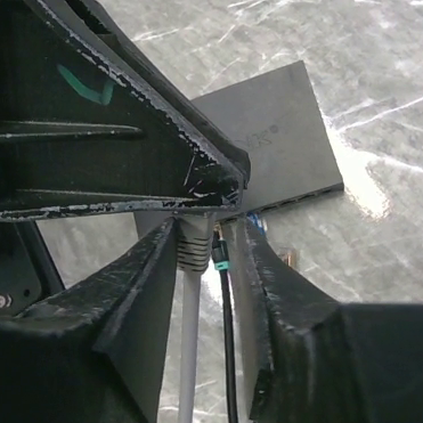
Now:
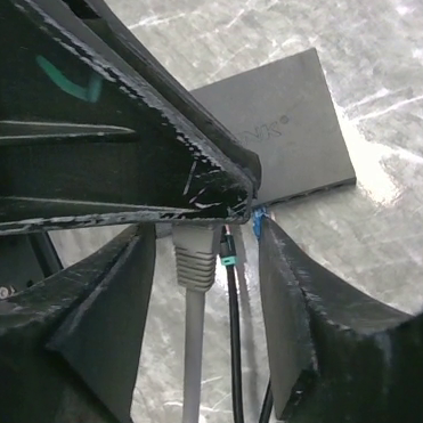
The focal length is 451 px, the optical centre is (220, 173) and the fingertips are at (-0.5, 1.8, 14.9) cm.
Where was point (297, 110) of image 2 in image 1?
[286, 119]
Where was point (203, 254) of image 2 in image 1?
[199, 240]
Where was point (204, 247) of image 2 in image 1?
[200, 234]
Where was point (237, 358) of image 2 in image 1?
[231, 361]
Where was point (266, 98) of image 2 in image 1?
[256, 109]
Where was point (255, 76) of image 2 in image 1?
[246, 88]
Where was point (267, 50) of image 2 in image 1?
[257, 63]
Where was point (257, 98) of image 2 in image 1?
[247, 109]
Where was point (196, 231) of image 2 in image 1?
[194, 219]
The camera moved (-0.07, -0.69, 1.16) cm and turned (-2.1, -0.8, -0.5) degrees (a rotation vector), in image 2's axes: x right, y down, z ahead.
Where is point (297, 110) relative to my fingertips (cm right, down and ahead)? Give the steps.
In image 1: (286, 119)
Lens distortion: small
Corrected for the turn = (286, 119) rotated by (2.1, 0.8, 0.5) degrees = (293, 103)
Parallax in y = 103 - 110 = -7 px, too small to triangulate
Depth by eye ≈ 31.8 cm
Right of the camera = (x - centre x) × depth / focal length = (297 - 220) × 31.8 / 451 = 5.4 cm
Down from the camera = (y - centre y) × depth / focal length = (110 - 173) × 31.8 / 451 = -4.4 cm
From the fingertips = (right, down, depth) - fingertips = (5.4, -4.4, 31.8) - (-0.5, 1.8, 14.9) = (5.9, -6.2, 16.9) cm
Would the fingertips close on that exact spot? no
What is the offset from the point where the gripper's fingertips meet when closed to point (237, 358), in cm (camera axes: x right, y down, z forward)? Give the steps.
In image 1: (231, 361)
Lens distortion: small
Corrected for the turn = (231, 361) rotated by (2.1, 0.8, 0.5) degrees = (236, 342)
Parallax in y = 342 - 358 = -16 px
Pixels from centre = 342 - 173 = 169 px
Depth = (focal length × move down - pixels from centre × move ahead) / parallax = (451 × (-0.69) - 169 × 1.16) / (-16) = (-311.19 - 196.04) / (-16) = -507.23 / (-16) = 31.7 cm
Right of the camera = (x - centre x) × depth / focal length = (237 - 220) × 31.7 / 451 = 1.2 cm
Down from the camera = (y - centre y) × depth / focal length = (358 - 173) × 31.7 / 451 = 13.0 cm
From the fingertips = (right, down, depth) - fingertips = (1.2, 13.0, 31.7) - (-0.5, 1.8, 14.9) = (1.7, 11.2, 16.8) cm
Would the fingertips close on that exact spot? no
